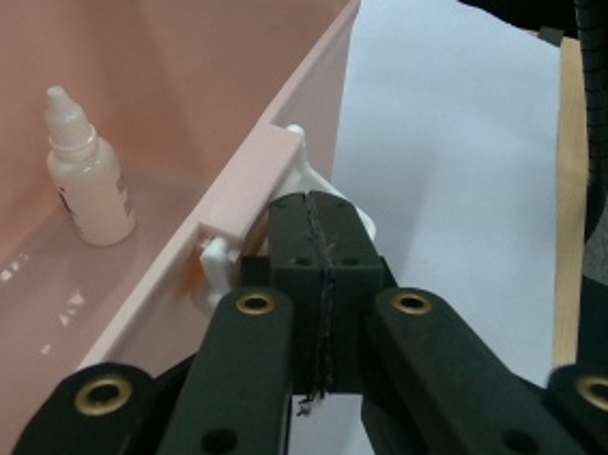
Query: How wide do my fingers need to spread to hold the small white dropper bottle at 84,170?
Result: Approx. 3.0 cm.
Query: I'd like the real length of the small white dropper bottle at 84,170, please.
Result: Approx. 8.0 cm.
